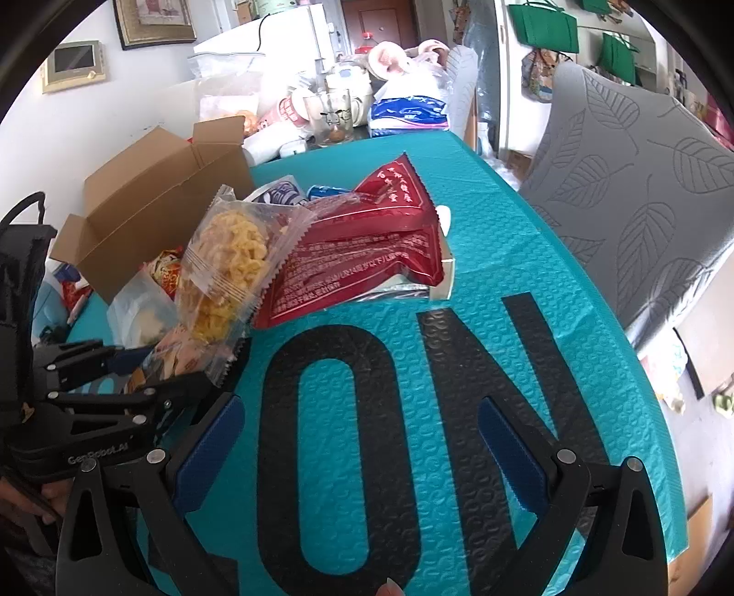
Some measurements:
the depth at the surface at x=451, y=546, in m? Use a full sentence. From where the picture was taken, the surface at x=451, y=546 is about 0.092 m away.
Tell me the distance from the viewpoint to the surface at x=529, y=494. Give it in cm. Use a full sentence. The z-distance from the camera to the surface at x=529, y=494 is 5.8 cm.
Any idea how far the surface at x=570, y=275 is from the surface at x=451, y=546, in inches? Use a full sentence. The distance from the surface at x=570, y=275 to the surface at x=451, y=546 is 7.9 in.
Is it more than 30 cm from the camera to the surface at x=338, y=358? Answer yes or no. no
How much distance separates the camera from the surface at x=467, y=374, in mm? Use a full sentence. The surface at x=467, y=374 has a depth from the camera of 149 mm.
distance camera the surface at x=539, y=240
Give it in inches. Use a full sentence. The depth of the surface at x=539, y=240 is 8.0 in.
